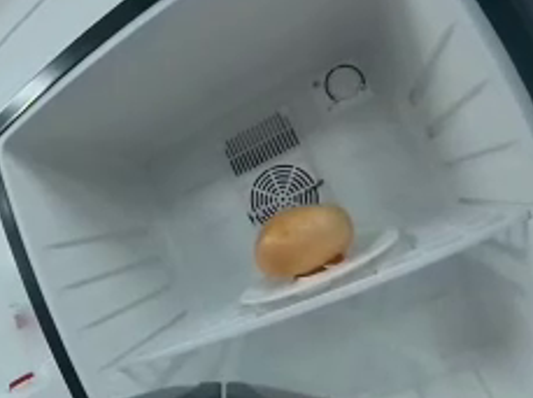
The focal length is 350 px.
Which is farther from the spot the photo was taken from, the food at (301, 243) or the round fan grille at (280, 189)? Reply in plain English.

The round fan grille is further.

